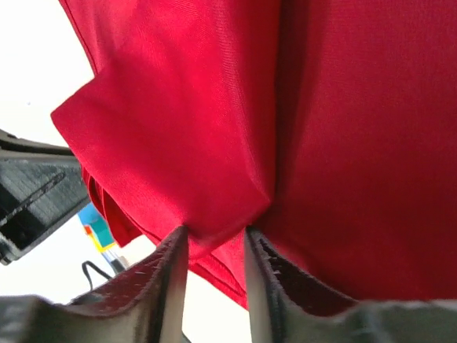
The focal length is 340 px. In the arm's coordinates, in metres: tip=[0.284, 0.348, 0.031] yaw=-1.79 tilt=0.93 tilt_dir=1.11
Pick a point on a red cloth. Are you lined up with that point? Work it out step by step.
Red cloth: pixel (337, 119)
Going straight down, the gripper lands at: (242, 217)
Gap right in the image ≈ 0.038 m
Gap up in the image ≈ 0.066 m
Image right, in the arm's axes = (cos(yaw), sin(yaw)) = (cos(-1.79), sin(-1.79)) = (-0.217, -0.976)
Image up, in the arm's axes = (-sin(yaw), cos(yaw)) = (0.976, -0.217)
Move = gap right × image right + gap up × image up = 0.038 × (-0.217, -0.976) + 0.066 × (0.976, -0.217) = (0.056, -0.051) m
Goal = tip + move = (0.284, 0.348) + (0.056, -0.051) = (0.340, 0.297) m
Distance to move = √(0.056² + (-0.051)²) = 0.076 m
Lined up (within 0.02 m)? 0.076 ≥ 0.02, so no
